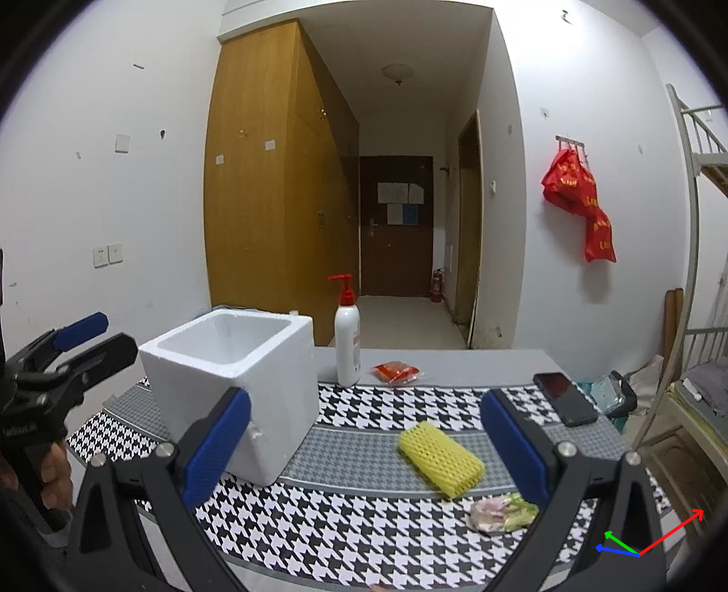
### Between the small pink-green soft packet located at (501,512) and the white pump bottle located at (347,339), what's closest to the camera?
The small pink-green soft packet.

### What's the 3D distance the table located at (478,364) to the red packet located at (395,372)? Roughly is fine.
20 centimeters.

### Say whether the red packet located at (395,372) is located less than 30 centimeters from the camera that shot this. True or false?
False.

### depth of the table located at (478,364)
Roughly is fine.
55 centimeters.

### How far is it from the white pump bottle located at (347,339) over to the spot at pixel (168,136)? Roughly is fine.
154 centimeters.

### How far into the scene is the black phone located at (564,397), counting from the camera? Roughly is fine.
38 centimeters.

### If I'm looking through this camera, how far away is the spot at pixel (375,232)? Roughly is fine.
383 centimeters.

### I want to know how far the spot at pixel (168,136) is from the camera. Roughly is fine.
101 centimeters.

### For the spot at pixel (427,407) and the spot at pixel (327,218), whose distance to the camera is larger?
The spot at pixel (327,218).

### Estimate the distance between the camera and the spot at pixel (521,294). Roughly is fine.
127 centimeters.

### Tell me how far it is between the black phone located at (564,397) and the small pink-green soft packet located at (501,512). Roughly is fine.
29 centimeters.

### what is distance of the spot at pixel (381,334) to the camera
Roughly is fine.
271 centimeters.

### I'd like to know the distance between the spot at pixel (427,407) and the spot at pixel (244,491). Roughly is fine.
30 centimeters.

